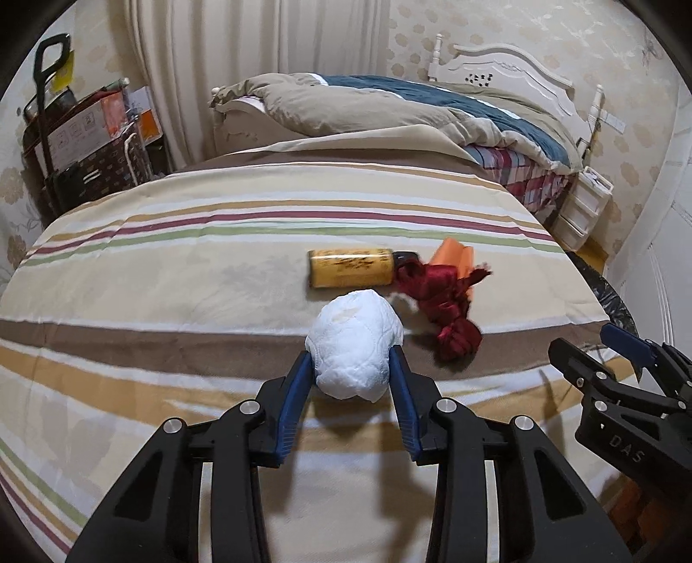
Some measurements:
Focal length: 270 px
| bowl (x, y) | Not visible. |
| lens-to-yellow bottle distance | 0.15 metres. |
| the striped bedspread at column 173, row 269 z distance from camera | 0.17 metres. |
